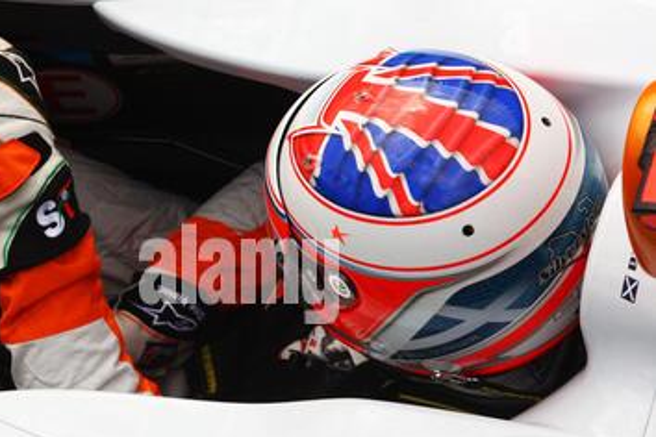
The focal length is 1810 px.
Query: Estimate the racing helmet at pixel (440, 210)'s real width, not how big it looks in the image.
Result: roughly 0.3 m
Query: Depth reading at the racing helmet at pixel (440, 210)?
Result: roughly 1.5 m
